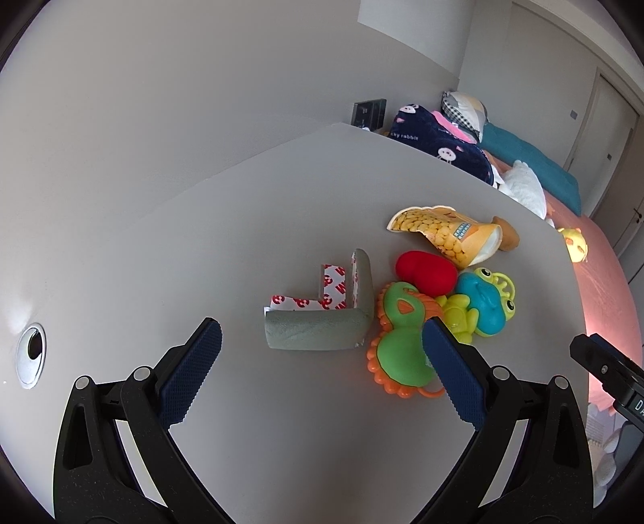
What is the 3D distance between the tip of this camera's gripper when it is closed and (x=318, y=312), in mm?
9

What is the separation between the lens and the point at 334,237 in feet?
0.70

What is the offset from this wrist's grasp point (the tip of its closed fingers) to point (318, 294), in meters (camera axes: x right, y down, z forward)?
(-0.003, -0.009, 0.041)

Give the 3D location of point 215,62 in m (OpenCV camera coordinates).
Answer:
(-0.109, -0.195, 0.174)

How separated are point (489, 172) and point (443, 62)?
1051mm

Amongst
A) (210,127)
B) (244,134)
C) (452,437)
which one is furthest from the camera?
(244,134)

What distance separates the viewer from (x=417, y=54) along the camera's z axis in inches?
23.16

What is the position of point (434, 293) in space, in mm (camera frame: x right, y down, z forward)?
(76, 25, 158)

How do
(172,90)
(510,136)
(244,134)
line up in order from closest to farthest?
(172,90), (244,134), (510,136)

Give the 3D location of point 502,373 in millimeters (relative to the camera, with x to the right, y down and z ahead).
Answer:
(62, 40, 63)

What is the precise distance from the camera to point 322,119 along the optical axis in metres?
0.39

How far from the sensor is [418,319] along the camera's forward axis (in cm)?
13.6

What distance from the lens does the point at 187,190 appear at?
0.24m

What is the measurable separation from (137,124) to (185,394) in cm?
21.6

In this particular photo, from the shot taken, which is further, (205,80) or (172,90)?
(205,80)

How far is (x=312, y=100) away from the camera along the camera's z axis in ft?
1.11

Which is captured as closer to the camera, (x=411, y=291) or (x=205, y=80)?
(x=411, y=291)

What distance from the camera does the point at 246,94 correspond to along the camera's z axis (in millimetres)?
234

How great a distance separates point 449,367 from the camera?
0.08 meters

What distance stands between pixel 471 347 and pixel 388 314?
6.7 cm

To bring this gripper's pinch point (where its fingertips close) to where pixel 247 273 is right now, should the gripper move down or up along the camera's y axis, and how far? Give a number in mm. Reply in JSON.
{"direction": "up", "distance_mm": 23}

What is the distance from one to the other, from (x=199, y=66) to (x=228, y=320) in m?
0.23

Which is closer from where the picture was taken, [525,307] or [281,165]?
[525,307]

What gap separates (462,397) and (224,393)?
12.0 cm

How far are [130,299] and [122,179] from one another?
0.363 ft

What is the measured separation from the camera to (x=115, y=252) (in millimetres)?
169

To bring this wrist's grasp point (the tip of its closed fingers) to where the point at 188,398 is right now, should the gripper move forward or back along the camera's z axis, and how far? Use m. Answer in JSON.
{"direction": "back", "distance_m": 0.059}
